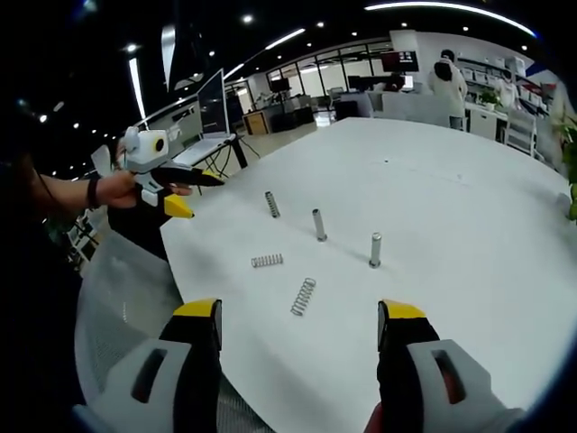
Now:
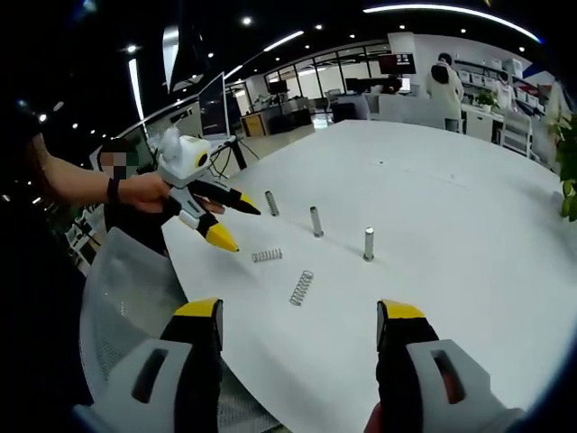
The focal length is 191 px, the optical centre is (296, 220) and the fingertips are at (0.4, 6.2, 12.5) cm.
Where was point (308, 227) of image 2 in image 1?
[311, 231]
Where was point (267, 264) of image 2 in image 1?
[267, 270]
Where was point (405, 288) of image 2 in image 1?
[408, 292]
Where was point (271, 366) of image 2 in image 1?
[272, 365]
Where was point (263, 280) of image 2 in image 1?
[263, 287]
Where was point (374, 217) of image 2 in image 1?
[378, 218]
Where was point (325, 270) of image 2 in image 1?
[329, 277]
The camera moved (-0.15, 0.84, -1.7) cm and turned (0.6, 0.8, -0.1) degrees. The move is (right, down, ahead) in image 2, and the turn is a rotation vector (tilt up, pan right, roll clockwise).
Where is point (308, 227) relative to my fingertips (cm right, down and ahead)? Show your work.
Same point in image 1: (311, 231)
Lens distortion: small
Corrected for the turn = (311, 231) rotated by (-0.6, -0.8, 0.1) degrees = (308, 233)
Disparity in y = 233 - 227 = 6 px, too small to triangulate
Depth by eye: about 36.5 cm
Right of the camera = (x - centre x) * depth / focal length = (308 - 296) * 36.5 / 191 = 2.3 cm
Down from the camera = (y - centre y) * depth / focal length = (227 - 220) * 36.5 / 191 = 1.3 cm
From the fingertips = (right, down, depth) - fingertips = (2.3, 1.3, 36.5) - (0.4, 6.2, 12.5) = (1.9, -4.9, 24.0) cm
Between the fingers? no
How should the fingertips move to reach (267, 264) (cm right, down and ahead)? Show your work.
Same point in image 1: (267, 270)
Lens distortion: small
Corrected for the turn = (267, 270) rotated by (-0.6, -0.8, 0.1) degrees = (264, 272)
Disparity in y = 272 - 264 = 8 px, too small to triangulate
Depth by eye: about 31.5 cm
Right of the camera: about -5.0 cm
Down from the camera: about 7.5 cm
From the fingertips = (right, down, depth) - fingertips = (-5.0, 7.5, 31.5) - (0.4, 6.2, 12.5) = (-5.4, 1.3, 19.0) cm
Between the fingers? no
